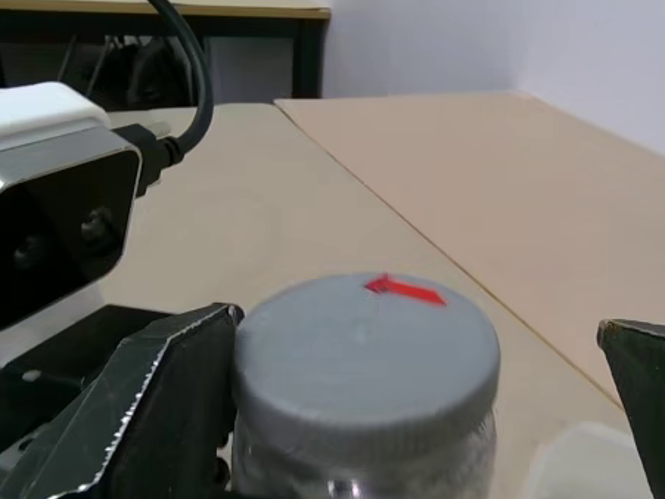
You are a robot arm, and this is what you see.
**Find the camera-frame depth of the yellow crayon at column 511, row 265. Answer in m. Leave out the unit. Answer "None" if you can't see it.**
None

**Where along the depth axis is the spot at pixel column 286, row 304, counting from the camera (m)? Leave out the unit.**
0.102

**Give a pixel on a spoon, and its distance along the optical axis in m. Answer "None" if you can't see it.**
None

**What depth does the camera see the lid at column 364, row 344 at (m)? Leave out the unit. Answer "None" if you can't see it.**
0.093

